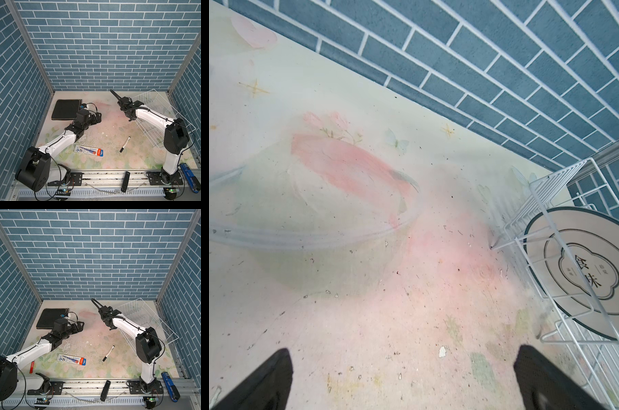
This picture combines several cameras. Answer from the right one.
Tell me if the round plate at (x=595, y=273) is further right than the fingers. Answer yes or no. yes
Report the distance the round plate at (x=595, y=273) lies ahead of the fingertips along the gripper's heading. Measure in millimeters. Around 162 mm to go.
